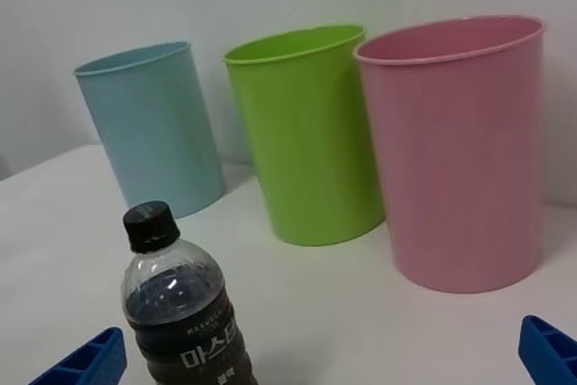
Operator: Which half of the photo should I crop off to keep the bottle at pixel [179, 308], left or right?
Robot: Right.
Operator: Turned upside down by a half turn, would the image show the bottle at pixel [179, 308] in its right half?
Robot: Yes.
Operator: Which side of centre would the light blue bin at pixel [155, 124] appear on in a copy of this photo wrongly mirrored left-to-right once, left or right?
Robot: Right.
